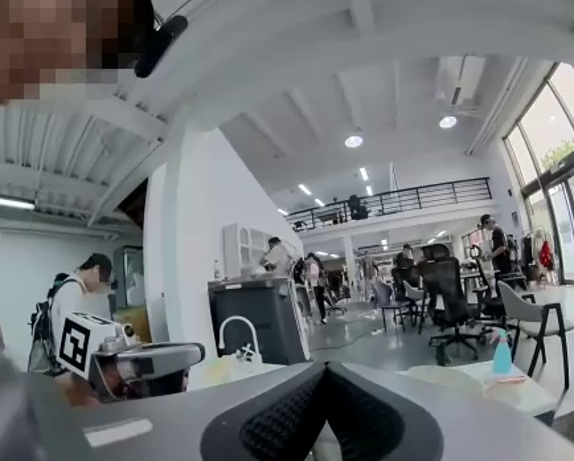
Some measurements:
<question>quick q: point (500, 310) farther from cam than the blue spray bottle at pixel (503, 357)? True or false?</question>
<answer>true</answer>
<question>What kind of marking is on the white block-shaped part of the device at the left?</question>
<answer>A black-and-white square marker pattern.</answer>
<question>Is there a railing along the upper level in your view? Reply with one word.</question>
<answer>Yes</answer>
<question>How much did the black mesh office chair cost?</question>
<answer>Can't tell from the photo.</answer>
<question>How far is it from point (226, 158) over to the blue spray bottle at pixel (503, 357)?</question>
<answer>3.98 m</answer>
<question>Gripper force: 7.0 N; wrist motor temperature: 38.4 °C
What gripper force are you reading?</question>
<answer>7.0 N</answer>
